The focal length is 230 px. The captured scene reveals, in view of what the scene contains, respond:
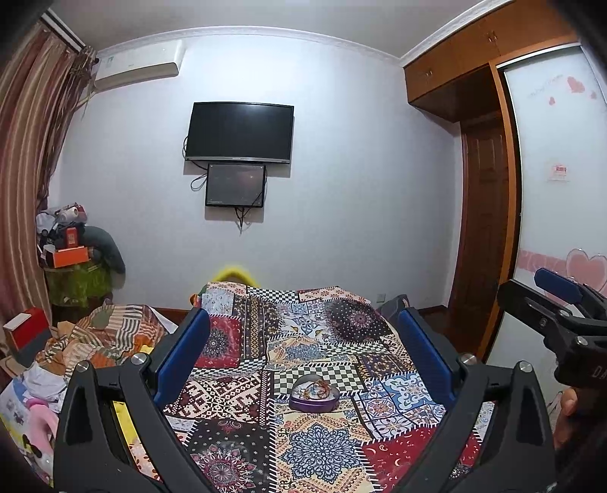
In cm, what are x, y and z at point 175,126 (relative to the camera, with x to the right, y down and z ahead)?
(-93.6, -85.6, 134.7)

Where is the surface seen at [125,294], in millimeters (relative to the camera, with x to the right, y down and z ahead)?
(-1439, 400, 1432)

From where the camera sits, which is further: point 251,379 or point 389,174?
point 389,174

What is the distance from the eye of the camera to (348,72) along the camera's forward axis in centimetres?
155.4

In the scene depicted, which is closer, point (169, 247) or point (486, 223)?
point (169, 247)

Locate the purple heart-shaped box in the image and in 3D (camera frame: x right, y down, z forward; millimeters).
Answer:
(314,394), at (20, 307, 404)

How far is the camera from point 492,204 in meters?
1.524

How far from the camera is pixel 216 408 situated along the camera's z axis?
0.351 m

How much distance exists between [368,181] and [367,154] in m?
0.223

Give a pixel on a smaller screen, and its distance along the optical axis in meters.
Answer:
(235, 185), 1.460 meters

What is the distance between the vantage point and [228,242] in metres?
1.582

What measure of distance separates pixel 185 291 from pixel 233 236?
22.07 inches

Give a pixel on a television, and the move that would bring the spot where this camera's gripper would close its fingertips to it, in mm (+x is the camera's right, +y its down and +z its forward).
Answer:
(238, 133), offset (-445, -786, 1276)

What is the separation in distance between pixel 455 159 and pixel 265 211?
77.30 inches

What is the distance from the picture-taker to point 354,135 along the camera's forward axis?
1659 millimetres

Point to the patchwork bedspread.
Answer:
(318, 451)

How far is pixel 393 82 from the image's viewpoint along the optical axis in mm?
1651

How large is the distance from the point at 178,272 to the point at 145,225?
0.433m

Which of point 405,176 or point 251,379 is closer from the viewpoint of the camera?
point 251,379

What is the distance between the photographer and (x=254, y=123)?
4.657 feet

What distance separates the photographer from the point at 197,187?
1.469 metres
